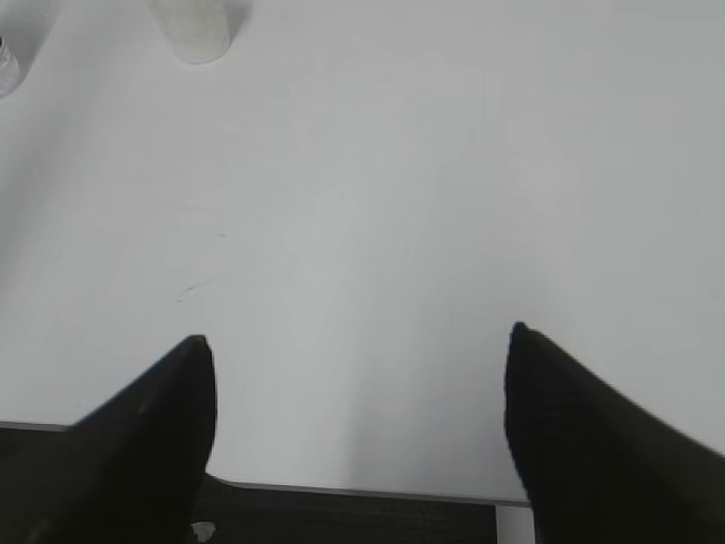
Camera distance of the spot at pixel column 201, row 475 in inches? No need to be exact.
approx. 4 inches
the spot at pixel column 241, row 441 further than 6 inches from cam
yes
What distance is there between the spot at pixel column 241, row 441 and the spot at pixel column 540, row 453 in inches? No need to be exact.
approx. 10 inches
